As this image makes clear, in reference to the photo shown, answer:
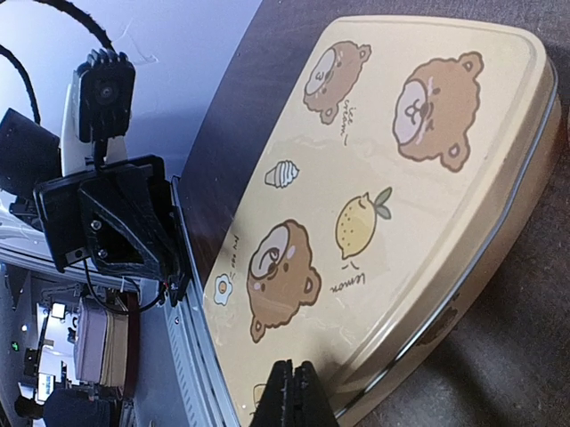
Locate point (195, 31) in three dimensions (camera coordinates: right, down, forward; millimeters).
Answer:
(-173, -332, 472)

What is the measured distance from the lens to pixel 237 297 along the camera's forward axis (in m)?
0.152

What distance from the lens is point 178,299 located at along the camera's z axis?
376mm

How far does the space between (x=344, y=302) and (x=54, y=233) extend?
18.4 cm

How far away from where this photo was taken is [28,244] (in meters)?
0.501

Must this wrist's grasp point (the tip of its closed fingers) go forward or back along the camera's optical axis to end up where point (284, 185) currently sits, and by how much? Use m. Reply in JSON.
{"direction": "forward", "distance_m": 0.047}

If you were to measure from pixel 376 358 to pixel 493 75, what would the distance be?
0.088 metres

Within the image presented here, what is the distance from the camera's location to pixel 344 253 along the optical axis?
0.326 feet

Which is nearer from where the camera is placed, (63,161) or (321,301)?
(321,301)

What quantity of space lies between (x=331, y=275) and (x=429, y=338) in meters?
0.047

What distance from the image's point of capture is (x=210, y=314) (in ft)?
0.568

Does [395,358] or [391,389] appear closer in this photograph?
[395,358]

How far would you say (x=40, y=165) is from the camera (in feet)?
0.603

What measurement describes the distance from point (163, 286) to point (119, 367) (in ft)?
1.118

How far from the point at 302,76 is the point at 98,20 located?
51.1 centimetres

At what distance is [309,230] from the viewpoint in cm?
11.8

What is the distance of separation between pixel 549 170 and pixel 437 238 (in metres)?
0.062

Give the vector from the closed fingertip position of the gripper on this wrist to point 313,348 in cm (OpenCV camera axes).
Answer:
(0.7, -0.7, 0.6)

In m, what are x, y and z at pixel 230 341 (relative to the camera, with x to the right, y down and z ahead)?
(-0.031, 0.068, 0.148)

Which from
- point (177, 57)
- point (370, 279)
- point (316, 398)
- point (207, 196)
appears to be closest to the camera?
point (316, 398)

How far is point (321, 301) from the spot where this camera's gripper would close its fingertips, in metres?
0.027

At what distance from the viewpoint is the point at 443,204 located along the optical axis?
7.2 cm

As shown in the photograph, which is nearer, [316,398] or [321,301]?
[316,398]

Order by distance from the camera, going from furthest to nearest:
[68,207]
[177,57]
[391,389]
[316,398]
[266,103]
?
[177,57] > [266,103] > [68,207] > [391,389] > [316,398]

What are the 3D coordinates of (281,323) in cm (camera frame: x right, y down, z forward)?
(-0.3, 4.6, 11.8)

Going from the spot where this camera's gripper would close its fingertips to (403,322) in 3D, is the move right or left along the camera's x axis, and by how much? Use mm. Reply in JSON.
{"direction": "right", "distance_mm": 30}

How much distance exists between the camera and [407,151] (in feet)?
0.284
